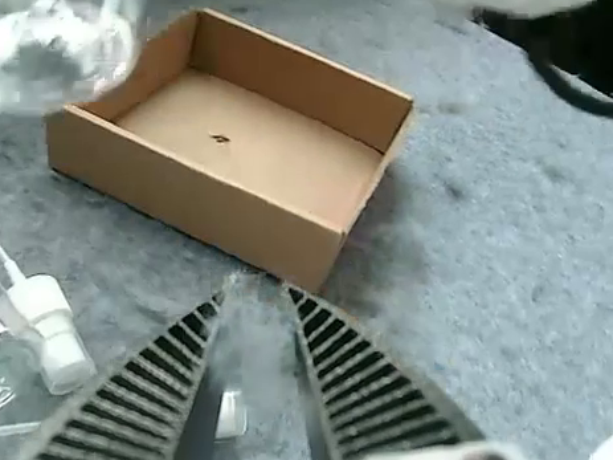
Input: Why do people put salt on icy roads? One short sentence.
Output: Salt lowers the freezing point of water, which helps the ice melt.
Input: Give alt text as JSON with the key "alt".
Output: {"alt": "Gripper fingers in front of an open brown cardboard box on a grey-blue surface, with a white spray nozzle to the left"}
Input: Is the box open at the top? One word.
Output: Yes
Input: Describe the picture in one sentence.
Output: A ridged two-fingered gripper points toward a shallow, open cardboard box on a mottled grey-blue surface, with a white spray nozzle at the left and a blurry clear object at the upper left.
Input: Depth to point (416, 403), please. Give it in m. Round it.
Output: In camera coordinates, point (416, 403) has a depth of 0.09 m.
